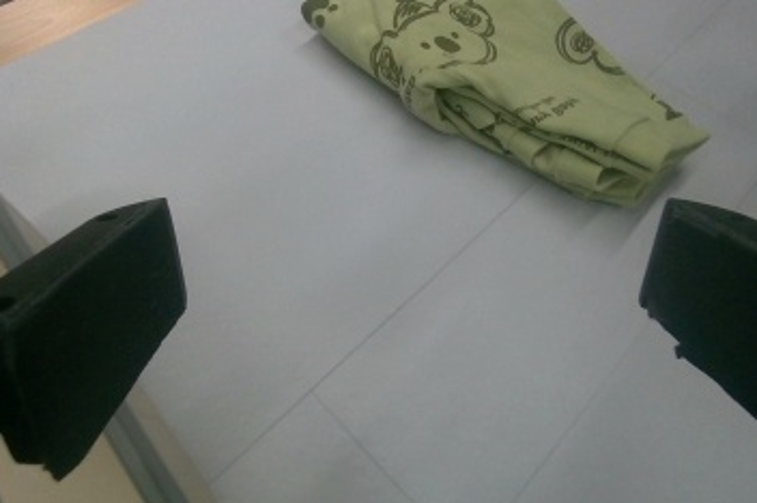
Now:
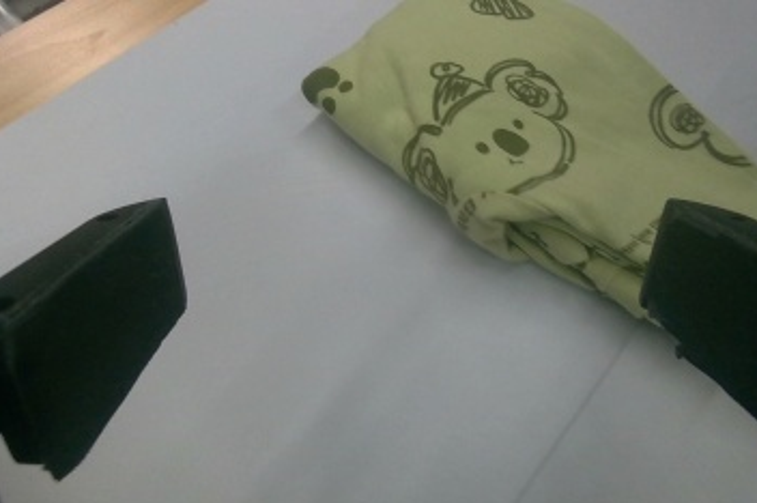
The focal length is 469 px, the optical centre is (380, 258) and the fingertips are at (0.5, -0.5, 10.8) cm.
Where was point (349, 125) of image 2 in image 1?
[334, 36]
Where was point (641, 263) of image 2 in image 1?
[529, 120]
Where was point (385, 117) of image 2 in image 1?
[359, 27]
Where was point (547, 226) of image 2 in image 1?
[466, 97]
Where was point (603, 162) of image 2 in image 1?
[515, 64]
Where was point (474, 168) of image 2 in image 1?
[418, 57]
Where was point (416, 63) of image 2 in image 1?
out of view
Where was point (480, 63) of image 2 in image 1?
out of view
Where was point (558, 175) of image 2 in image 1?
[477, 64]
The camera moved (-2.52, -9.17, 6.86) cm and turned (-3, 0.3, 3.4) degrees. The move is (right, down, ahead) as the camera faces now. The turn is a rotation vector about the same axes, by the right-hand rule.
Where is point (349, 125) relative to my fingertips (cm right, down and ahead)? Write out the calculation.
In image 1: (334, 36)
Lens distortion: small
With the camera's turn undone = (334, 36) rotated by (3, -0.3, -3.4) degrees = (316, 8)
Disparity in y = 8 - 125 = -117 px
Pixels from centre = 8 - 258 = -250 px
Depth = (focal length * move down - pixels from centre * move ahead) / disparity = (469 * (-9.17) - (-250) * 6.86) / (-117) = (-4300.73 - (-1715)) / (-117) = -2585.73 / (-117) = 22.1 cm
Right of the camera = (x - centre x) * depth / focal length = (349 - 380) * 22.1 / 469 = -1.5 cm
Down from the camera = (y - centre y) * depth / focal length = (125 - 258) * 22.1 / 469 = -6.3 cm
Offset = (right, down, depth) - fingertips = (-1.5, -6.3, 22.1) - (0.5, -0.5, 10.8) = (-2.0, -5.8, 11.3) cm
Is that point where the fingertips would close? no
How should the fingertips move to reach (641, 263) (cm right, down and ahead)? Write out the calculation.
In image 1: (529, 120)
Lens distortion: small
With the camera's turn undone = (529, 120) rotated by (3, -0.3, -3.4) degrees = (520, 84)
Disparity in y = 84 - 263 = -179 px
Pixels from centre = 84 - 258 = -174 px
Depth = (focal length * move down - pixels from centre * move ahead) / disparity = (469 * (-9.17) - (-174) * 6.86) / (-179) = (-4300.73 - (-1193.64)) / (-179) = -3107.09 / (-179) = 17.4 cm
Right of the camera = (x - centre x) * depth / focal length = (641 - 380) * 17.4 / 469 = 9.7 cm
Down from the camera = (y - centre y) * depth / focal length = (263 - 258) * 17.4 / 469 = 0.2 cm
Offset = (right, down, depth) - fingertips = (9.7, 0.2, 17.4) - (0.5, -0.5, 10.8) = (9.2, 0.7, 6.6) cm
Is that point where the fingertips would close? no
